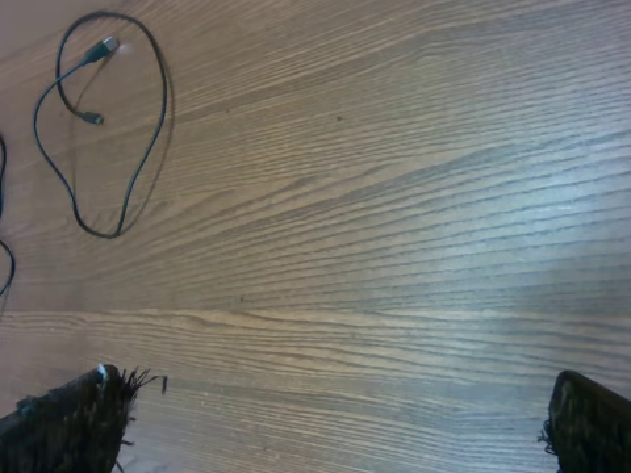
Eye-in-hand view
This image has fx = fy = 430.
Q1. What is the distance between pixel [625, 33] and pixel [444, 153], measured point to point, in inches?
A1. 5.5 inches or so.

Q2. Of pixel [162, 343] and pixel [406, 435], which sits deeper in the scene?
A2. The farther one is pixel [162, 343].

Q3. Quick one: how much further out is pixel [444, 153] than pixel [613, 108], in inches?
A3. The gap is 2.3 inches.

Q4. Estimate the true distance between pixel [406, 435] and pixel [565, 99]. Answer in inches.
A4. Around 10.9 inches.

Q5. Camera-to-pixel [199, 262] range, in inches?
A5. About 17.9 inches.

